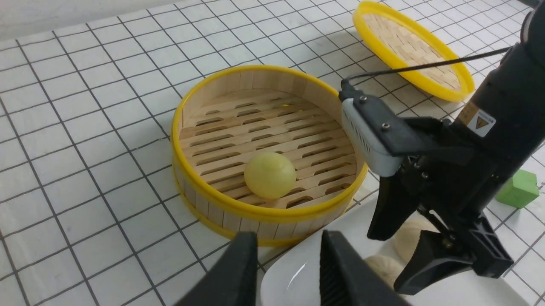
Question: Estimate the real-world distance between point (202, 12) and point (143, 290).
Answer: 48 centimeters

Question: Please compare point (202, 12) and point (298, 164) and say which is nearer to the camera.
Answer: point (298, 164)

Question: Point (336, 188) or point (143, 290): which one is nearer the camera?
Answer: point (143, 290)

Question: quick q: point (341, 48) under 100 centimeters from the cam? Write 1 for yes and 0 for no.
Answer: 1

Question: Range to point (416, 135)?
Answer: 27 centimeters

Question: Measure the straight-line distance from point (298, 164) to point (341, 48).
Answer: 30 centimeters

